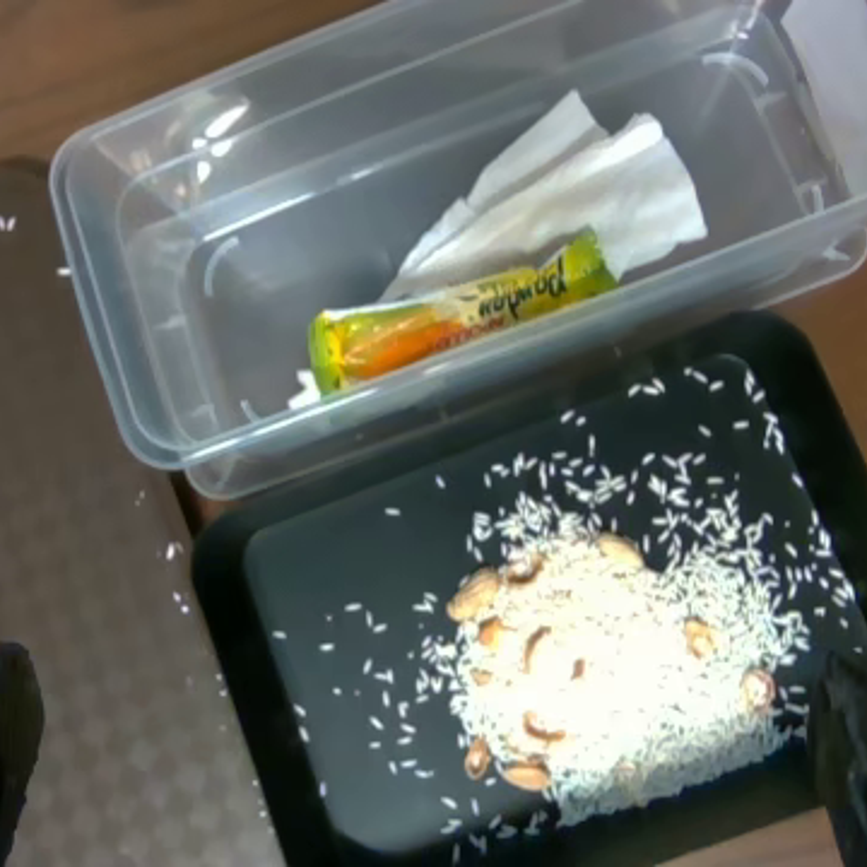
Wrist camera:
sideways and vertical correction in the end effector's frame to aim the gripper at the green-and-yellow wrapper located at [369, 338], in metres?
It's 0.02 metres to the left and 0.03 metres down in the gripper's frame.
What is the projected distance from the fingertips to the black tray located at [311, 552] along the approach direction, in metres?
Roughly 0.23 metres.
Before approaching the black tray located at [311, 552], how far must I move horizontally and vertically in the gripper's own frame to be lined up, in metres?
Aligning the claw with the black tray located at [311, 552] in the gripper's own frame takes 0.05 metres to the left and 0.13 metres down.
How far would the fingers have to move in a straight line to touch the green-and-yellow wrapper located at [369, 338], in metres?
Approximately 0.25 metres.
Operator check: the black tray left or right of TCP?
Looks like left.
